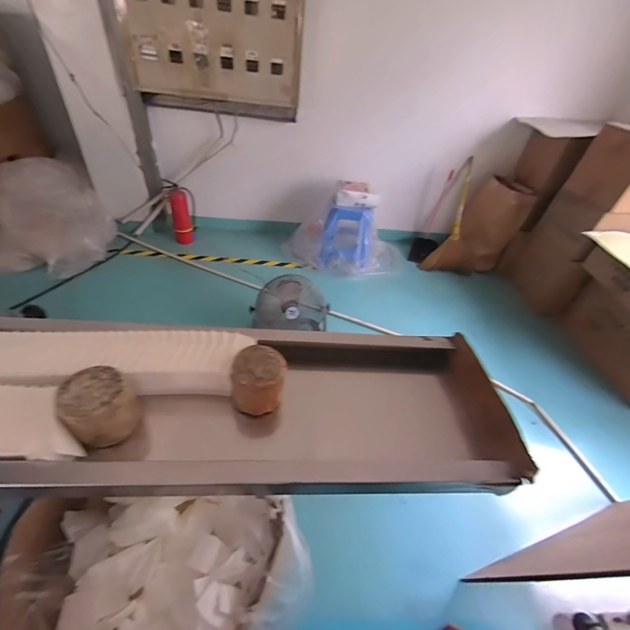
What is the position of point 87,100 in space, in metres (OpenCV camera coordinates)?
(-1.366, -1.287, 2.009)

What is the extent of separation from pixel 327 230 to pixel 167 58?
141.6 centimetres

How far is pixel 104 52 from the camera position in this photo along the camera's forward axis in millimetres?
1950

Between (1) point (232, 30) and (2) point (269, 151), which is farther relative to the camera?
(2) point (269, 151)

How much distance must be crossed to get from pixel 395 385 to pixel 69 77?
8.308 ft

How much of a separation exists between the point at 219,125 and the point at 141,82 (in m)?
0.50

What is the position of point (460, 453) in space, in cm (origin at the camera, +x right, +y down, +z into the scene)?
(32.8, 31.3, 75.6)

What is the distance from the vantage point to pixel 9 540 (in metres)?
0.73

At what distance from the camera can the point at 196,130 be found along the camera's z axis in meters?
2.39

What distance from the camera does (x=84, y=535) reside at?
2.657 ft

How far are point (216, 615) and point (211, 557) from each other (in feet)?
0.47

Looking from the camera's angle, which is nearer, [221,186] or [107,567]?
[107,567]

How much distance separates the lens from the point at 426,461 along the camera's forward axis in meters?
0.77

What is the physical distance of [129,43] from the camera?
1942 mm

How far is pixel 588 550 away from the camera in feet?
3.93

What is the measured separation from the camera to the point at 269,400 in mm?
591

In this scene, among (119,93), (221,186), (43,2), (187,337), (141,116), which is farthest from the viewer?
(221,186)

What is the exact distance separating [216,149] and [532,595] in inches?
118.39

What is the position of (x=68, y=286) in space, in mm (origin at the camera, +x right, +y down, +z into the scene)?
(-1514, -172, 2056)

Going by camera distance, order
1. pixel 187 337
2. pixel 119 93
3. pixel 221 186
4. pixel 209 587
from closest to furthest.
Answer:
pixel 187 337
pixel 209 587
pixel 119 93
pixel 221 186

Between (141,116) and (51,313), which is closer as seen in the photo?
(51,313)

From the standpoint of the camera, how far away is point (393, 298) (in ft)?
8.87

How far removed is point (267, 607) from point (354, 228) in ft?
7.20
